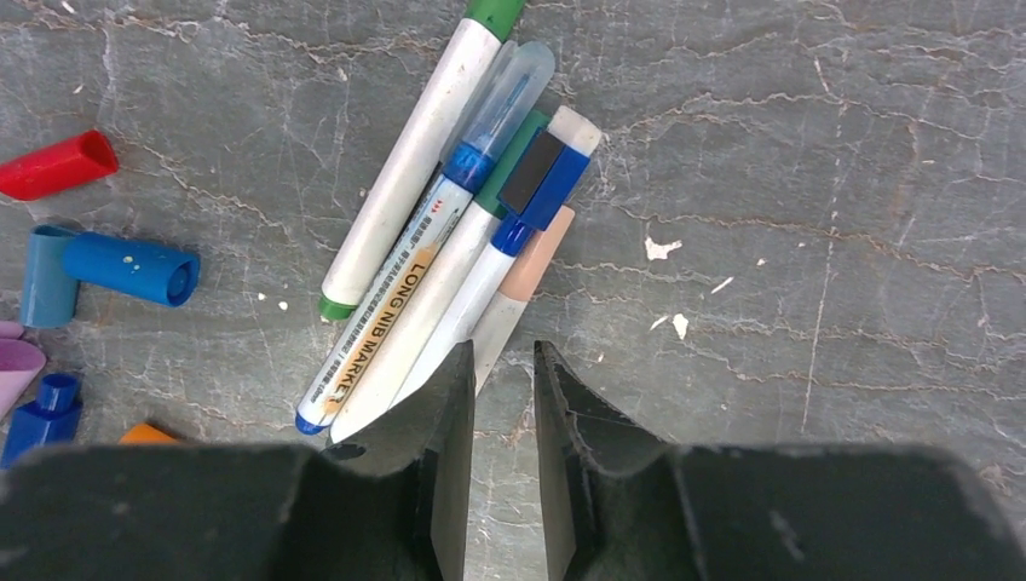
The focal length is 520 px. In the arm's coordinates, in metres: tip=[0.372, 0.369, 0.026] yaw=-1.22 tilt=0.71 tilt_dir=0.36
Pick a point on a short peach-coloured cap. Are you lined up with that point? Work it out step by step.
Short peach-coloured cap: at (522, 279)
Where the gripper would land if it went straight down: (505, 341)
Error right in the image ≈ 0.004 m
Error up in the image ≈ 0.020 m
Image right, in the arm's axes = (cos(yaw), sin(yaw)) = (cos(-1.22), sin(-1.22)) = (0.344, -0.939)
Image up, in the arm's axes = (-sin(yaw), cos(yaw)) = (0.939, 0.344)
Move = error right * image right + error up * image up = 0.004 * (0.344, -0.939) + 0.020 * (0.939, 0.344) = (0.020, 0.003) m
New position = tip + move = (0.372, 0.369) + (0.020, 0.003) = (0.392, 0.372) m
Length of the move = sqrt(0.020^2 + 0.003^2) = 0.02022 m
Lined up (within 0.02 m)? 0.02022 >= 0.02, so no
